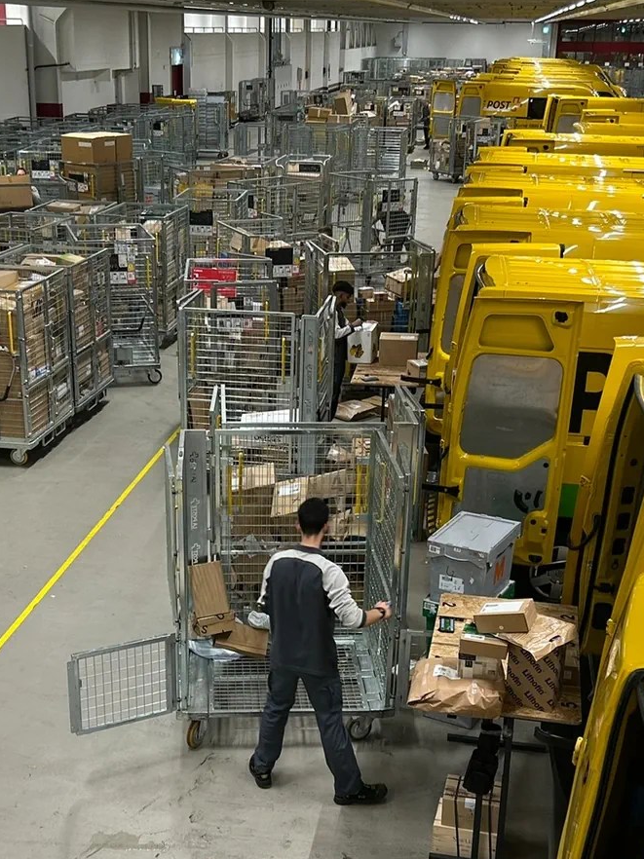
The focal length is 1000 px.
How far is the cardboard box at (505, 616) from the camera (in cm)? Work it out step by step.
Edge pixels: (473, 617), (536, 616)
Actual size ≈ 29.7 cm
Size in pixels = √((536 - 473)² + (617 - 616)²) = 63 px
Depth = focal length × actual size / size in pixels = 1000 × 29.7 / 63 = 471.4 cm
